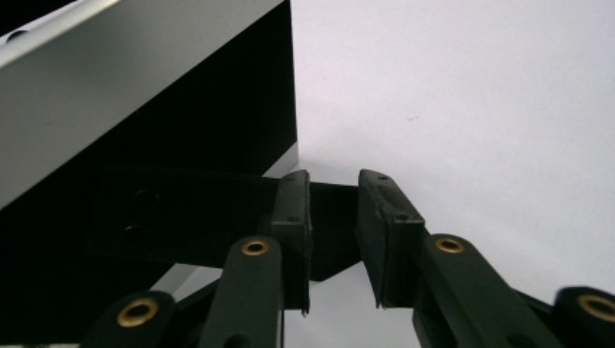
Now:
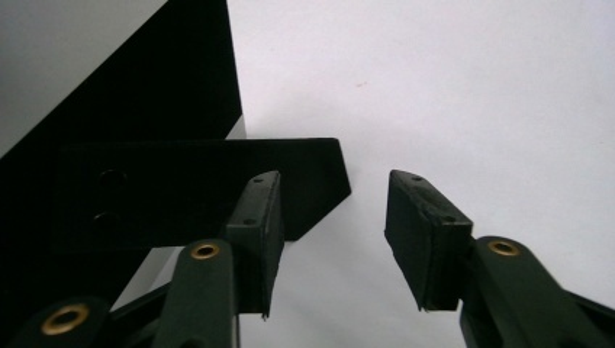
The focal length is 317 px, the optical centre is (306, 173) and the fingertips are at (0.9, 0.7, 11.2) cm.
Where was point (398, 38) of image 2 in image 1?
[455, 72]
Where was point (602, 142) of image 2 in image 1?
out of view
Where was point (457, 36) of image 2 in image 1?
[520, 74]
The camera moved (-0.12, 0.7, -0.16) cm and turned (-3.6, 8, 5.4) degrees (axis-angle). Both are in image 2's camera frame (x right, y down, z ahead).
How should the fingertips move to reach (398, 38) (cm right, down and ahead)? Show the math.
Match in image 1: (455, 72)
Lens distortion: small
Corrected for the turn = (455, 72) rotated by (3.6, -8, -5.4) degrees = (396, 44)
Disparity in y = 44 − 38 = 6 px, too small to triangulate
Estimated depth ≈ 27.2 cm
Right of the camera = (x − centre x) × depth ÷ focal length = (398 − 306) × 27.2 ÷ 317 = 7.9 cm
Down from the camera = (y − centre y) × depth ÷ focal length = (38 − 173) × 27.2 ÷ 317 = -11.6 cm
Offset = (right, down, depth) − fingertips = (7.9, -11.6, 27.2) − (0.9, 0.7, 11.2) = (7.0, -12.3, 16.0) cm
Between the fingers? no
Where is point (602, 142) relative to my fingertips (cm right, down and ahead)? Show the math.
Match in image 1: out of view, so can't triangulate
Estimated depth ≈ 19.7 cm
Right of the camera ≈ 18.6 cm
Down from the camera ≈ -1.9 cm
Offset = (right, down, depth) − fingertips = (18.6, -1.9, 19.7) − (0.9, 0.7, 11.2) = (17.7, -2.6, 8.5) cm
Between the fingers? no
